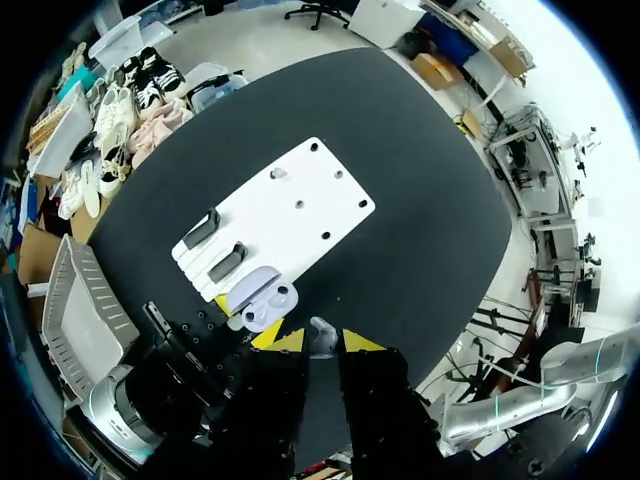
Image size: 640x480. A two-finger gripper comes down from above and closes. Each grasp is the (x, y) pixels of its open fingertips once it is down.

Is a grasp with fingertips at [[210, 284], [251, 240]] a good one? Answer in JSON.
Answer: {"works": true}

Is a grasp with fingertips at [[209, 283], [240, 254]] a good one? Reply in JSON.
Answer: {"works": false, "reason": "finger_hits_object"}

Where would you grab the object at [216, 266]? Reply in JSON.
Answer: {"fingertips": [[221, 252], [240, 274]]}

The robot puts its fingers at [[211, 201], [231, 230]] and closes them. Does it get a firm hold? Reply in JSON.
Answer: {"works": true}

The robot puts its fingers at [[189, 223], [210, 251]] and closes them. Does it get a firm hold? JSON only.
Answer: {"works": true}

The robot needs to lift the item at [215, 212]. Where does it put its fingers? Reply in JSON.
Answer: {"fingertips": [[198, 220], [214, 242]]}

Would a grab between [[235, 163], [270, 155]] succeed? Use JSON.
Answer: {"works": false, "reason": "misses"}

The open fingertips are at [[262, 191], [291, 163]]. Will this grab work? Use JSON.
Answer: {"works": true}

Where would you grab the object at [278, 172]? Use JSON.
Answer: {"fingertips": [[259, 177], [299, 178]]}

